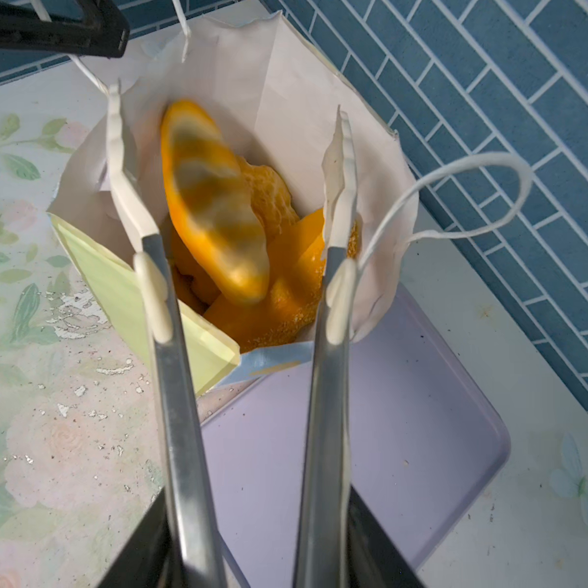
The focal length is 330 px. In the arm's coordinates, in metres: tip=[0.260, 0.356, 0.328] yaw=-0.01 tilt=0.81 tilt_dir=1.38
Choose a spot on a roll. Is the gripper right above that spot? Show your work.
Roll: pixel (215, 214)
Spot straight below the gripper: (199, 444)
Offset right in the image: about -0.006 m, ignoring height (the point only appears right of the landing spot because of the viewpoint)
Offset up in the image: about 0.131 m
Image right, in the arm's axes = (cos(yaw), sin(yaw)) = (cos(-0.01), sin(-0.01)) = (1.000, -0.010)
Image up, in the arm's axes = (-sin(yaw), cos(yaw)) = (0.010, 1.000)
Move = offset right * image right + offset up * image up = -0.006 * (1.000, -0.010) + 0.131 * (0.010, 1.000) = (-0.005, 0.131) m
New position = tip + move = (0.260, 0.356) + (-0.005, 0.131) = (0.255, 0.487) m
Distance to move = sqrt((-0.005)^2 + 0.131^2) = 0.131 m
Lined up (within 0.02 m)? 0.131 >= 0.02, so no
